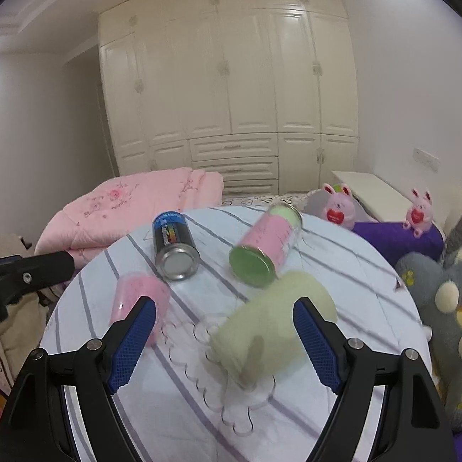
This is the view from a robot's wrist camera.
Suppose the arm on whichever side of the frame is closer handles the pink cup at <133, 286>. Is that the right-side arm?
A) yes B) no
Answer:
B
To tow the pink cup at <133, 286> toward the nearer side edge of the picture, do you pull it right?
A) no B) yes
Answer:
A
